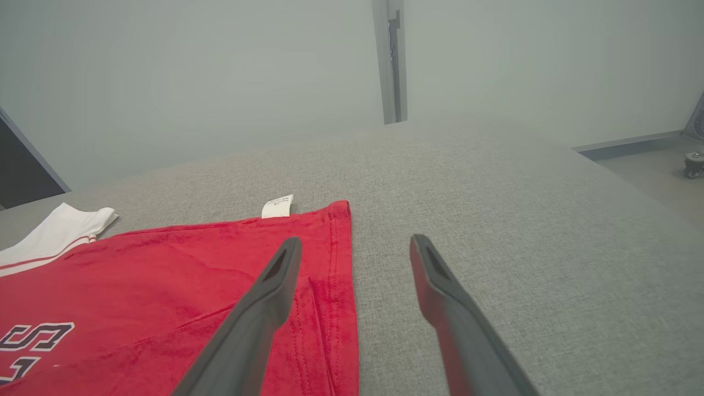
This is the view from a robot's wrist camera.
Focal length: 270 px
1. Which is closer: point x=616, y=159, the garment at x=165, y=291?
Closer: the garment at x=165, y=291
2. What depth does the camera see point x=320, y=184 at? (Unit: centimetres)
Approximately 30 centimetres.
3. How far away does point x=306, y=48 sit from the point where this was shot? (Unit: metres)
The camera is 0.63 metres from point x=306, y=48.
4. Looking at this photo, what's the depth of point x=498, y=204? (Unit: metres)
It's 0.24 metres away.
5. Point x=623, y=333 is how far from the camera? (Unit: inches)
About 6 inches from the camera.
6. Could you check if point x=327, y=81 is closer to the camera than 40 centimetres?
no
